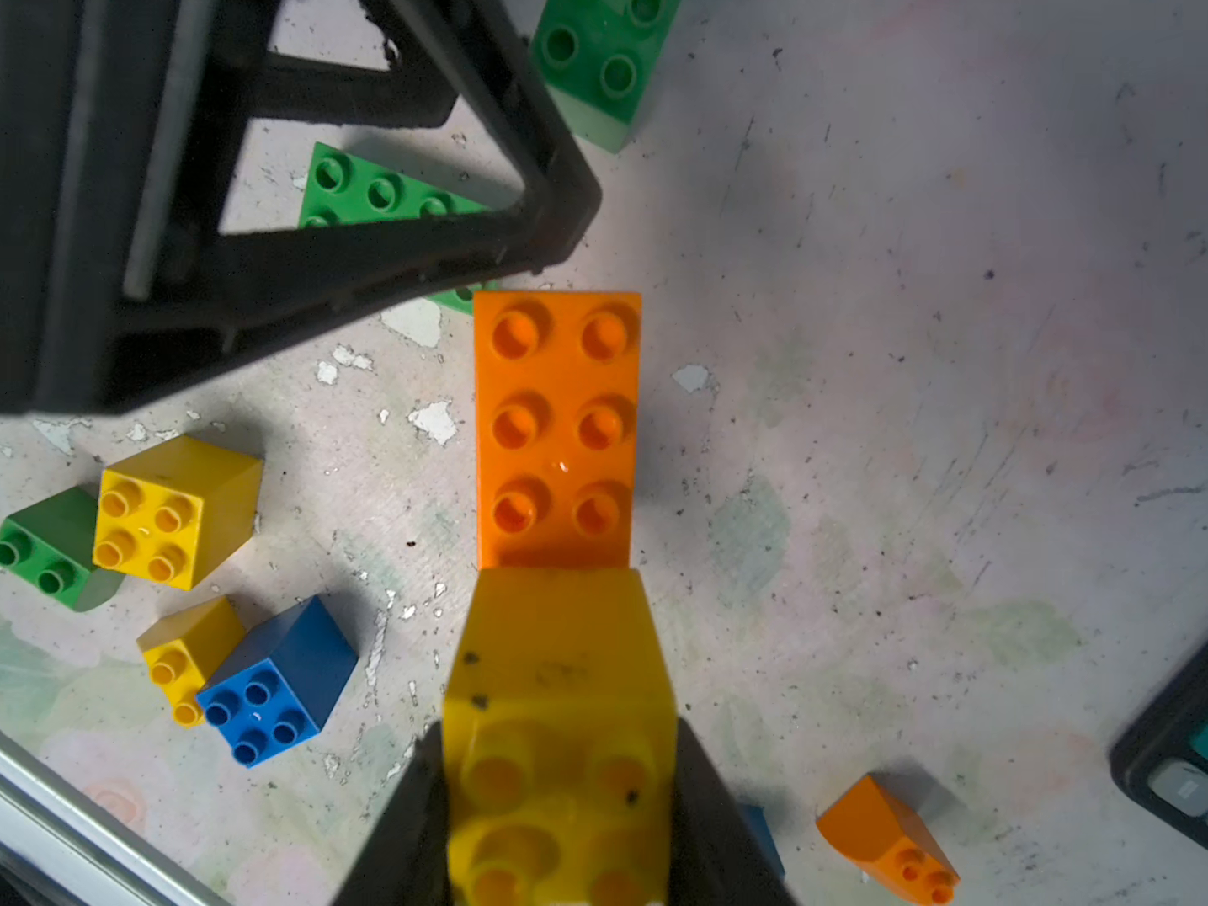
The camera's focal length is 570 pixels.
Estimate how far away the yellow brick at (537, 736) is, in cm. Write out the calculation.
Real span ≈ 3.1 cm
Edges: (443, 736), (675, 736)
Span in the image = 675 − 443 = 232 px
Depth = focal length × real span / span in the image = 570 × 3.1 / 232 = 7.6 cm
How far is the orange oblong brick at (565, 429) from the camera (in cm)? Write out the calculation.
Real span ≈ 3.0 cm
Edges: (476, 428), (635, 430)
Span in the image = √((635 − 476)² + (430 − 428)²) = 159 px
Depth = focal length × real span / span in the image = 570 × 3.0 / 159 = 10.8 cm
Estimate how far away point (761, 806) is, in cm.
24.9
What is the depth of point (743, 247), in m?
0.197
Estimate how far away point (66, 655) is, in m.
0.235
